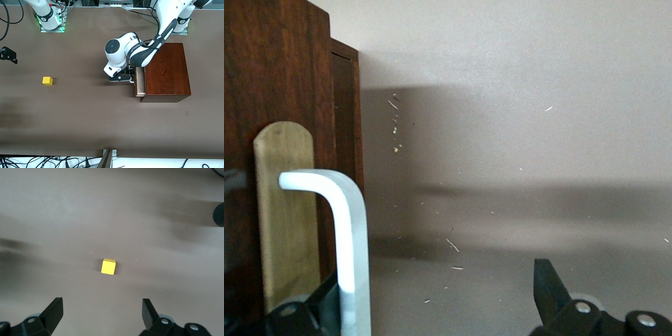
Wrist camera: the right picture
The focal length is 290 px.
> In this picture, the white handle located at (x=349, y=222) is left of the gripper or right? Tell me briefly.
Looks like left.
> vertical gripper-frame offset to the white handle located at (x=349, y=222), in m? Tell me briefly.
A correction of 0.040 m up.
